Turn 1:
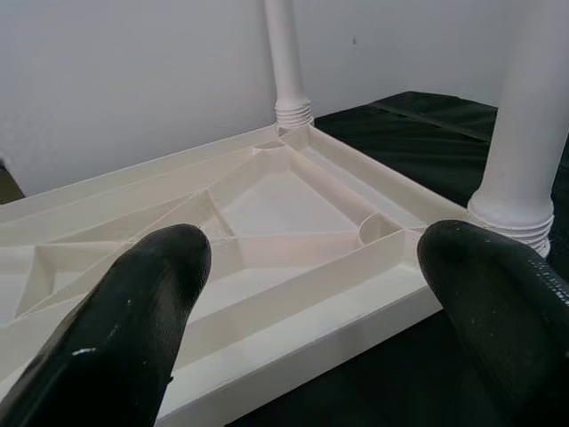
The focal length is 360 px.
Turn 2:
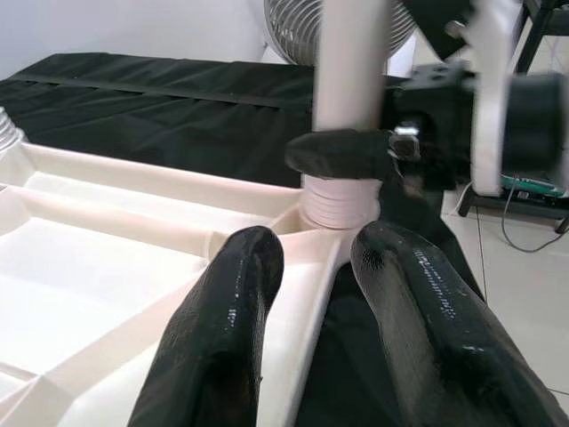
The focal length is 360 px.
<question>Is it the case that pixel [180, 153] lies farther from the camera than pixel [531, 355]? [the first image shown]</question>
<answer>yes</answer>
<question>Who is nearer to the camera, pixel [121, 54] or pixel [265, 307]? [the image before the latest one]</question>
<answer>pixel [265, 307]</answer>
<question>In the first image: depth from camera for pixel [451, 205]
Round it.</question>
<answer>~9 inches</answer>
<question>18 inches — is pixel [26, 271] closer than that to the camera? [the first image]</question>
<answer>yes</answer>
